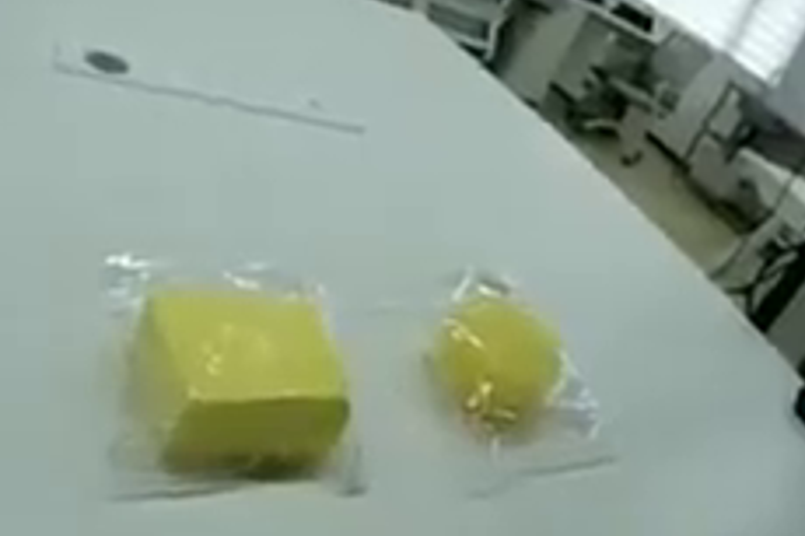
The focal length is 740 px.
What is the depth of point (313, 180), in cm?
59.8
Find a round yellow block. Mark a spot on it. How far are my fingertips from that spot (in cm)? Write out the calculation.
Where the fingertips would meet: pixel (328, 522), depth ≈ 12.4 cm
Round yellow block: pixel (495, 359), depth ≈ 42.3 cm
Forward = object depth − fingertip depth = 42.3 − 12.4 = 29.9 cm
Right of the fingertips ≈ 9.1 cm
Down from the fingertips ≈ 2.1 cm
Straight-line distance = √(forward² + right² + down²) = √(29.9² + 9.1² + 2.1²) = 31.3 cm
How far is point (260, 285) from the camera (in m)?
0.449
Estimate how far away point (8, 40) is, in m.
0.578
